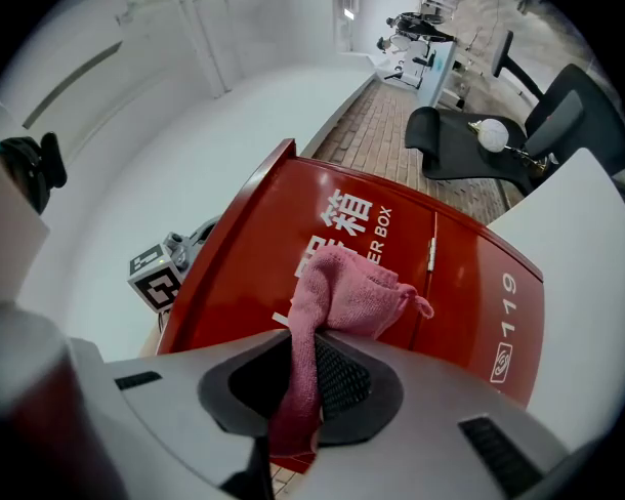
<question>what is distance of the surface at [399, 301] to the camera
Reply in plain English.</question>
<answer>Approximately 10.0 cm.</answer>
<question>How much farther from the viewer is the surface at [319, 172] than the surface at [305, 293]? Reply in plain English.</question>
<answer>I'd say 6.4 cm.</answer>
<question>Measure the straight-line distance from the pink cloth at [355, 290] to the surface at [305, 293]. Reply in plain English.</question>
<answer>About 3.4 cm apart.</answer>
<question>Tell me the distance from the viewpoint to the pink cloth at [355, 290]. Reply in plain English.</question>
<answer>10.2 cm from the camera.</answer>
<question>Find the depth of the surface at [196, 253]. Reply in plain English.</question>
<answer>About 18.3 cm.</answer>
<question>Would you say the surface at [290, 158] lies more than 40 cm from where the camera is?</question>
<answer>no</answer>
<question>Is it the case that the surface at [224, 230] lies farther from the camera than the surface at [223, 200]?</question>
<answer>no</answer>
